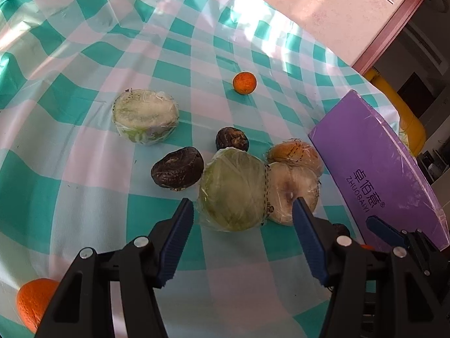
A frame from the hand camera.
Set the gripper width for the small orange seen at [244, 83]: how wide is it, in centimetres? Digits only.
3.7

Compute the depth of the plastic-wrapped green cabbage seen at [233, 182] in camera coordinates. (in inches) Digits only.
5.4

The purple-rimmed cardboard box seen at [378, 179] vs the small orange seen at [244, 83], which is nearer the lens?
purple-rimmed cardboard box

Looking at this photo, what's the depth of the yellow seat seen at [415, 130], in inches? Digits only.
46.3

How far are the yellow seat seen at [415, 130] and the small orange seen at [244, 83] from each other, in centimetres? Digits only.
162.0

